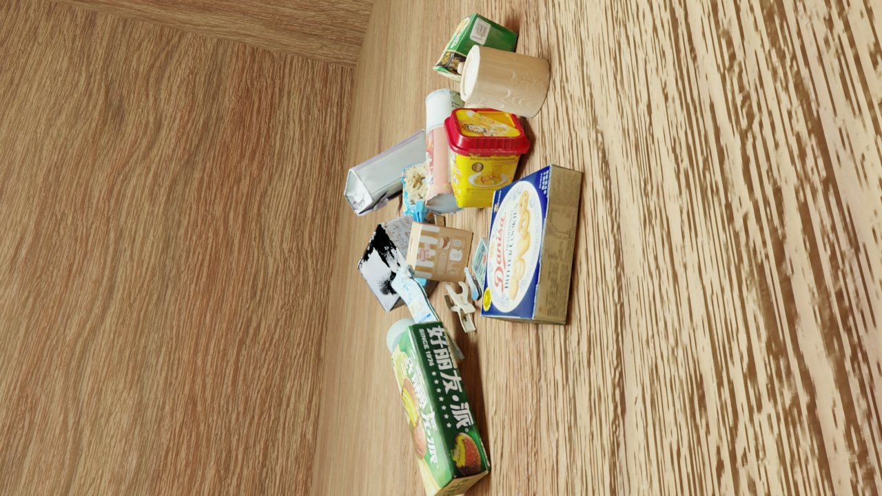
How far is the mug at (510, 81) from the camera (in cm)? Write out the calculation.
Edges: (461, 73), (548, 91)
Real size across the view ≈ 12.7 cm
Apparent size = √((548 − 461)² + (91 − 73)²) = 89 px
Focal length ≈ 630 px
Distance = focal length × real size ÷ apparent size = 630 × 12.7 ÷ 89 = 89.9 cm
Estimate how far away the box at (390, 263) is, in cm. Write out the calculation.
Edges: (377, 225), (404, 303)
Real size across the view ≈ 17.2 cm
Apparent size = √((404 − 377)² + (303 − 225)²) = 83 px
Distance = focal length × real size ÷ apparent size = 630 × 17.2 ÷ 83 = 130.6 cm
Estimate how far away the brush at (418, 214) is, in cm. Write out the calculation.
Edges: (411, 165), (421, 285)
Real size across the view ≈ 23.1 cm
Apparent size = √((421 − 411)² + (285 − 165)²) = 120 px
Distance = focal length × real size ÷ apparent size = 630 × 23.1 ÷ 120 = 121.3 cm
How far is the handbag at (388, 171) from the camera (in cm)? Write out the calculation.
Edges: (344, 196), (426, 151)
Real size across the view ≈ 20.4 cm
Apparent size = √((426 − 344)² + (196 − 151)²) = 94 px
Distance = focal length × real size ÷ apparent size = 630 × 20.4 ÷ 94 = 136.7 cm
